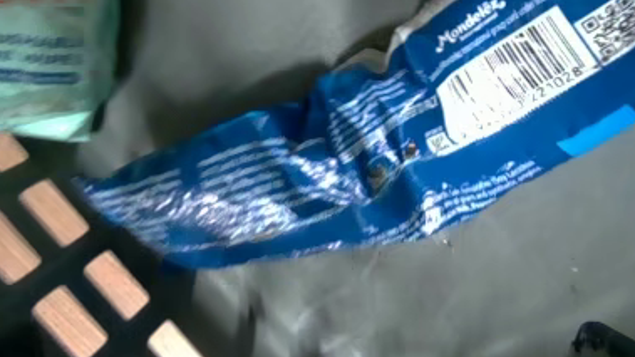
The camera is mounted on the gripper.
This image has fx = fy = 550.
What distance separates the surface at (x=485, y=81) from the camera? 12 centimeters
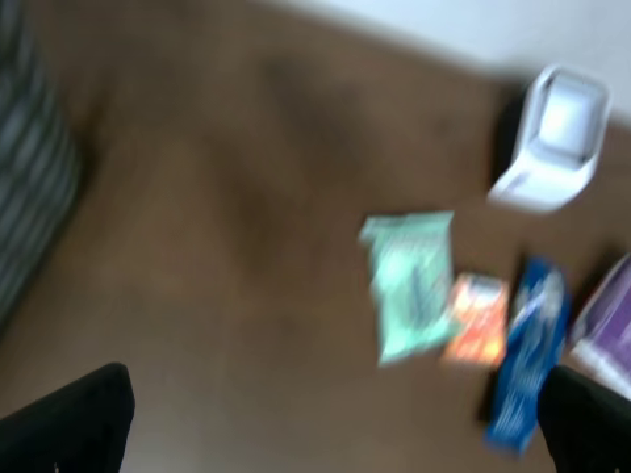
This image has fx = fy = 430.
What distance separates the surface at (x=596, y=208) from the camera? 51 centimeters
